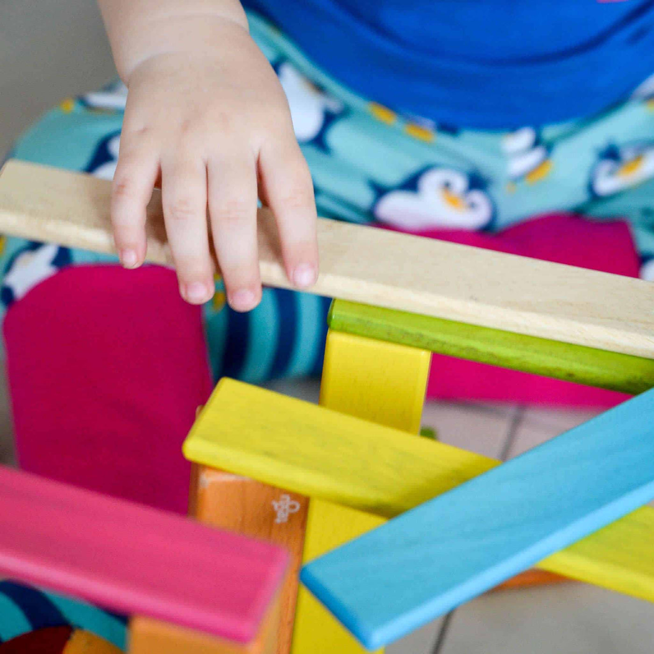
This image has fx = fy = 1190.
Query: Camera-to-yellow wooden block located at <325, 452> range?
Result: 14.6 inches
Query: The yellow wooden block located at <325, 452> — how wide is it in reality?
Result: 1.1 inches
